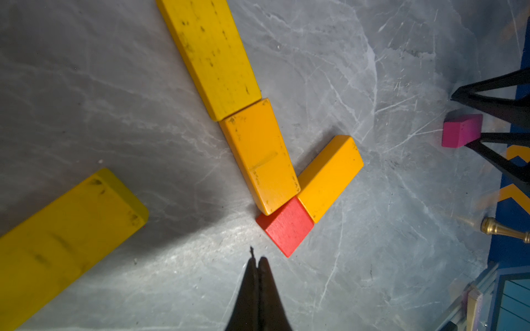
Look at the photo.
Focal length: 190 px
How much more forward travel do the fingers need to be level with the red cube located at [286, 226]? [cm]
3.2
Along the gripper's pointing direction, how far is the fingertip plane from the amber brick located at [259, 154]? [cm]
3.7
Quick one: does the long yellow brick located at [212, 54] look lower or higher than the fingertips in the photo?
Higher
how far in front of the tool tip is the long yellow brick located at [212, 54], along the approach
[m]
0.041
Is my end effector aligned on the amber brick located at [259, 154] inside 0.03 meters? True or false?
False
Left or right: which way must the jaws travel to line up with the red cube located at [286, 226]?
right
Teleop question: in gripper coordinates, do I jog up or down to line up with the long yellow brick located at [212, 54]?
up
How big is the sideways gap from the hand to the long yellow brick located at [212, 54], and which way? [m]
left by 0.023
